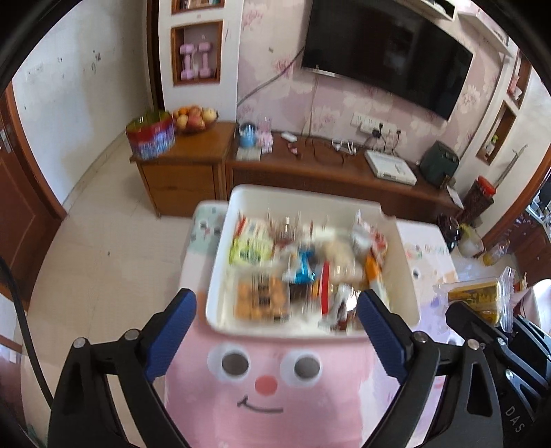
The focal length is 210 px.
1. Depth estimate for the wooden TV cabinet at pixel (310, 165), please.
42.7 inches.
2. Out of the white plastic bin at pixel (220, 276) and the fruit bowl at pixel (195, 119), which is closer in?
The white plastic bin.
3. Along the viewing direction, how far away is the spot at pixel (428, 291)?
14.7 inches.
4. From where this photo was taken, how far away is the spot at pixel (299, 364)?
11.2 inches.
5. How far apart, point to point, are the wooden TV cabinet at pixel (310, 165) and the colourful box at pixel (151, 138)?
31.9 inches.
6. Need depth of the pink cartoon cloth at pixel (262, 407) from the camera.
9.3 inches.
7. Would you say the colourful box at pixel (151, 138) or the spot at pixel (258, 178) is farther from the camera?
The spot at pixel (258, 178).
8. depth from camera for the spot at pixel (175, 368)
10.0 inches.
